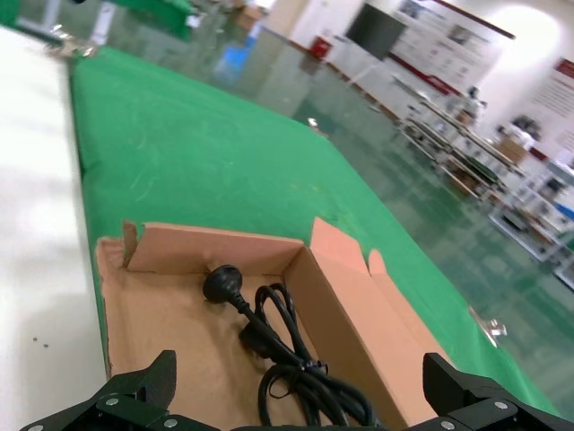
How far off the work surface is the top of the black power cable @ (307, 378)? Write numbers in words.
Three inches.
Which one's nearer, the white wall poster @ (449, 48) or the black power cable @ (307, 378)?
The black power cable.
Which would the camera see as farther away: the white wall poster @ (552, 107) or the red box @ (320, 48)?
The red box.
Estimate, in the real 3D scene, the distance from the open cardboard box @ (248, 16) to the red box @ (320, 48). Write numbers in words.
Sixty-eight inches.
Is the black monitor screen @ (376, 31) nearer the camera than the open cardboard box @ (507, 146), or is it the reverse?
The open cardboard box.
